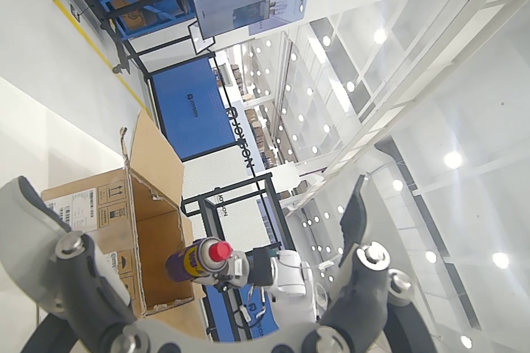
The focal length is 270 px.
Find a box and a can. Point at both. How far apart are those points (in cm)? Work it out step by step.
Box: at (129, 211), depth ~ 42.7 cm
Can: at (207, 256), depth ~ 48.6 cm
Difference in the image plane ~ 15.0 cm
Depth difference = 48.6 - 42.7 = 5.9 cm
Distance = sqrt(difference in the image plane**2 + depth difference**2) = sqrt(15.0**2 + 5.9**2) = 16.1 cm
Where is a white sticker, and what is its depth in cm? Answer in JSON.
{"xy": [77, 208], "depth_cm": 43.5}
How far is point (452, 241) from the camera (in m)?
6.74
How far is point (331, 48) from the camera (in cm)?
607.2
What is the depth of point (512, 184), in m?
5.01
